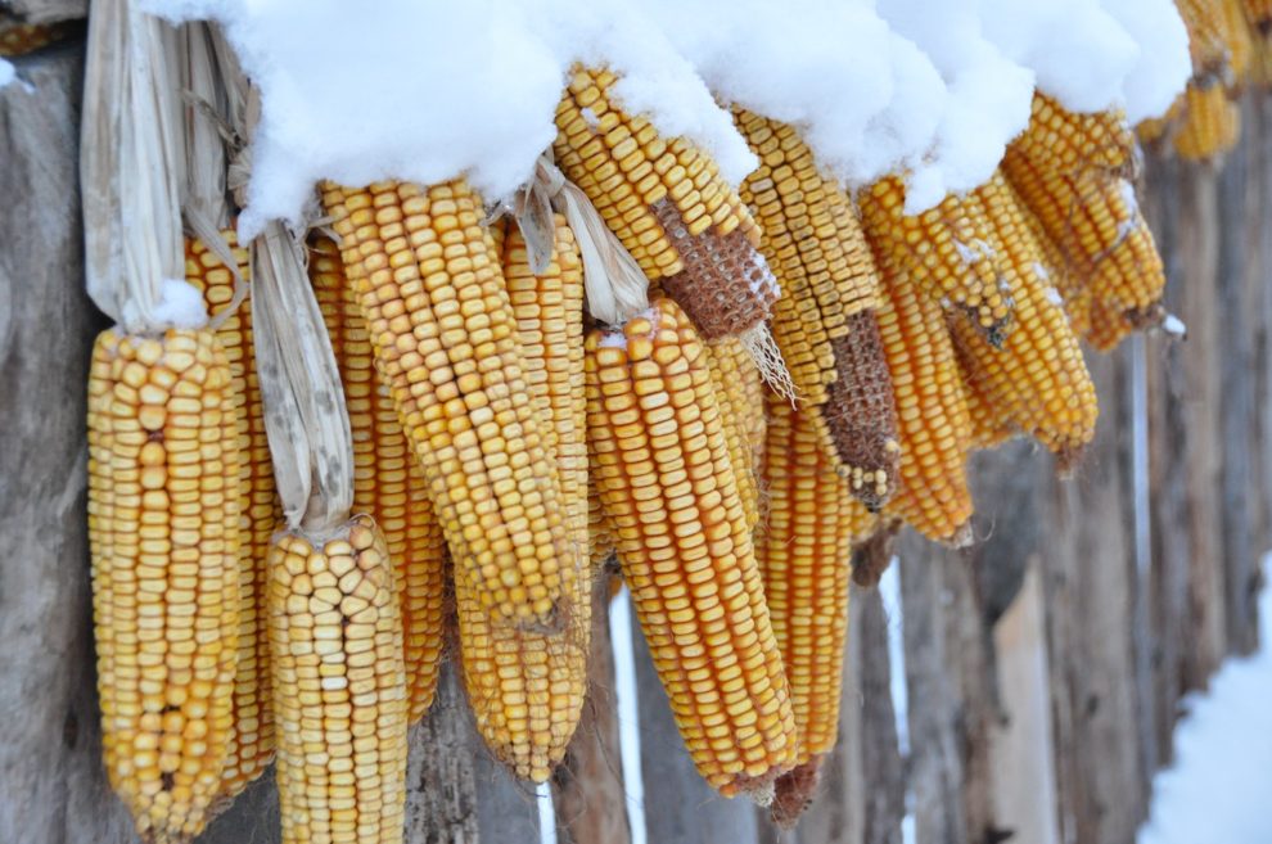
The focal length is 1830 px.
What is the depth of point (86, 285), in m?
0.61
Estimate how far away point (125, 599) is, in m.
0.60
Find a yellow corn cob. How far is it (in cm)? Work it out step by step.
Pixel: (251, 514)
Edges: (228, 229), (258, 772)
Span in the image = √((258 - 228)² + (772 - 229)²) = 544 px
Actual span ≈ 19.0 cm
Distance = focal length · actual span / span in the image = 1830 · 19.0 / 544 = 63.9 cm
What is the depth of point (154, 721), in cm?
60.2
